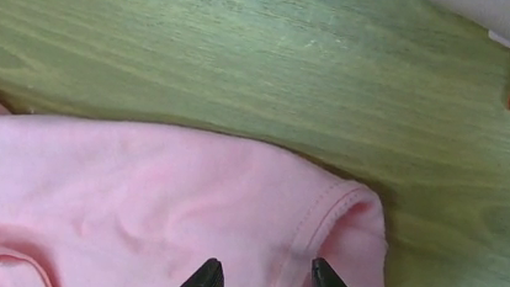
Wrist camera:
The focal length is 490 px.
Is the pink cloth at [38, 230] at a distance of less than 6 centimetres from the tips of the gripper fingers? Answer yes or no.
No.

